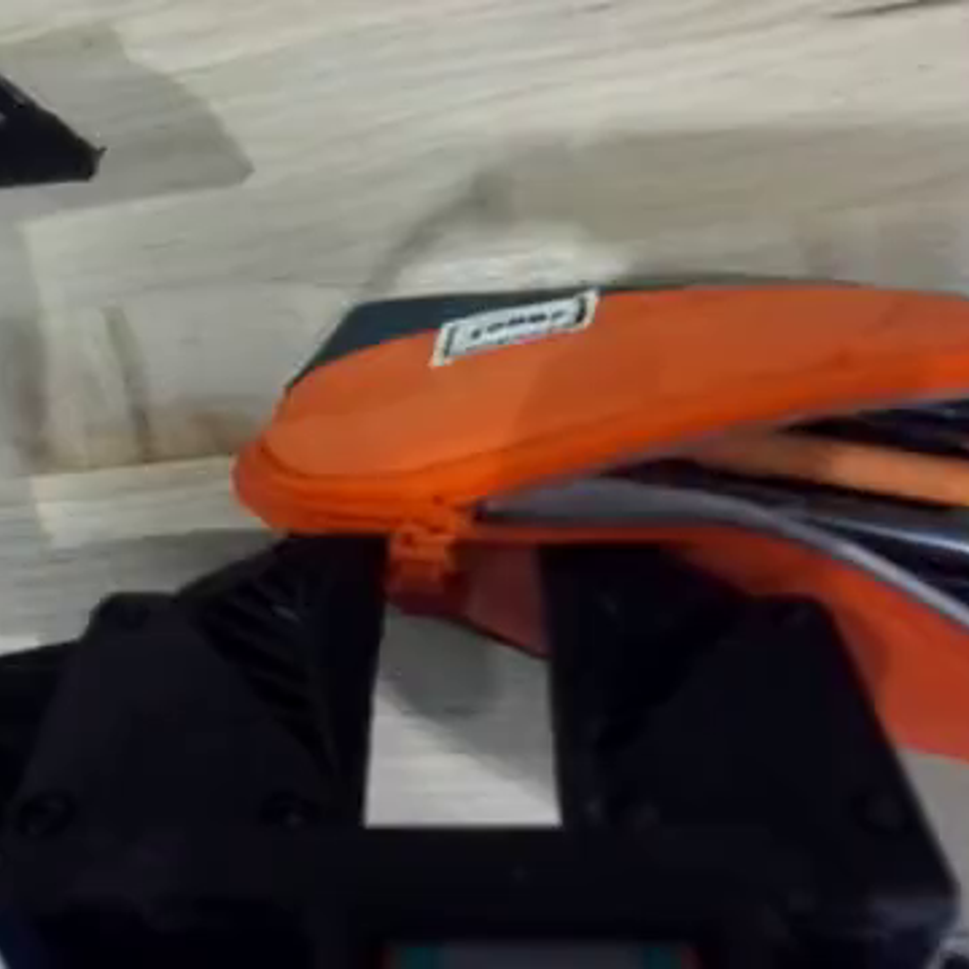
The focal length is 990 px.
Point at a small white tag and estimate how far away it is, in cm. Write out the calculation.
Position in the image: (501, 327)
Endpoints: (436, 345), (595, 304)
Size in the image = sqrt((595 - 436)^2 + (345 - 304)^2) = 164 px
Actual size ≈ 3.5 cm
Depth = focal length * actual size / size in the image = 990 * 3.5 / 164 = 21.1 cm
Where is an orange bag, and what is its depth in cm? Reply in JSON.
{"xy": [464, 399], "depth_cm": 19.8}
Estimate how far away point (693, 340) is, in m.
0.188
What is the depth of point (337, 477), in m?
0.194
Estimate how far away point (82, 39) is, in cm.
26.9
